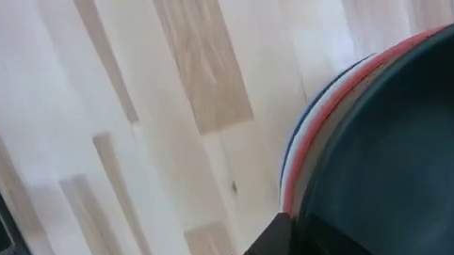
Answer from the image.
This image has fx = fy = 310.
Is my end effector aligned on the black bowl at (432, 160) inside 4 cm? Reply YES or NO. NO.
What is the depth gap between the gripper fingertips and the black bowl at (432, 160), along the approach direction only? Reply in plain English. 5.4 cm ahead.
